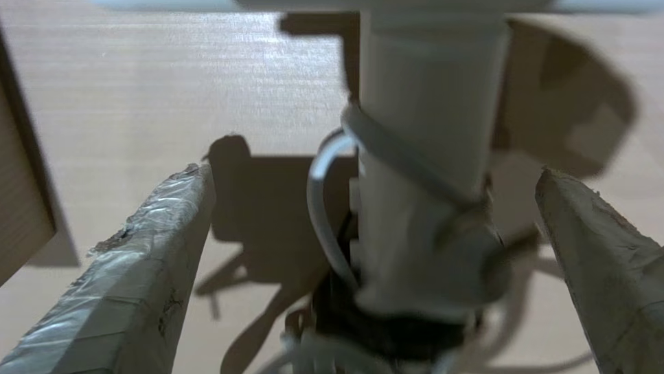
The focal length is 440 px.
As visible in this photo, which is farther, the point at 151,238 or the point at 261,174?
the point at 261,174

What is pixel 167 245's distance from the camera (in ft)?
0.311

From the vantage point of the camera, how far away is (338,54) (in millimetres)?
153

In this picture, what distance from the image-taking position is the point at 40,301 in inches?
7.52

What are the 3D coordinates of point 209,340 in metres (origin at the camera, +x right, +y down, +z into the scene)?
(-0.055, 0.069, 0.197)

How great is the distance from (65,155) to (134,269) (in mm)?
104

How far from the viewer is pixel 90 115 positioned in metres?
0.161

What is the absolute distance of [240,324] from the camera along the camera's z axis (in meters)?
0.195

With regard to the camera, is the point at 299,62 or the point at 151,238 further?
the point at 299,62

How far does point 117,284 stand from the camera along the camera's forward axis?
8.4 centimetres

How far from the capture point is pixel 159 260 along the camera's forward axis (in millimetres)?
90

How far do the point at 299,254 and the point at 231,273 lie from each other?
1.16 inches

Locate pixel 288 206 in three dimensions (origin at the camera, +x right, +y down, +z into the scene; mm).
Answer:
(-17, 8, 175)

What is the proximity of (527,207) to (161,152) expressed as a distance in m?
0.141

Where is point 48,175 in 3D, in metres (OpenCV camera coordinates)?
(-0.108, -0.004, 0.170)

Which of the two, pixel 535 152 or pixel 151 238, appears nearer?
pixel 151 238

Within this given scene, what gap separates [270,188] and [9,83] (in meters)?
0.097

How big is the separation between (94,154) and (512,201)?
0.522ft

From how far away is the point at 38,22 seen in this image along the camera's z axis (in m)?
0.149

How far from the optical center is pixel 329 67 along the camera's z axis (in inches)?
6.11
